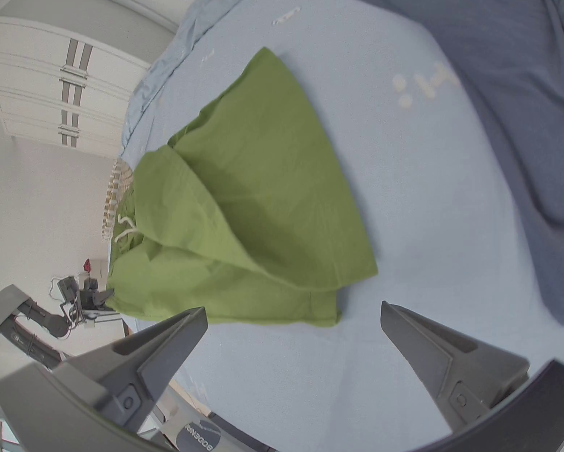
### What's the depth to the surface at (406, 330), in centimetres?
6.4

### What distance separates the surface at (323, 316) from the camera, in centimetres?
12.0

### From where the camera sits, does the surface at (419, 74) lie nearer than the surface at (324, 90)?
Yep.

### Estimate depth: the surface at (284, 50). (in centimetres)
17.5

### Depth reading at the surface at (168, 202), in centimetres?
20.4

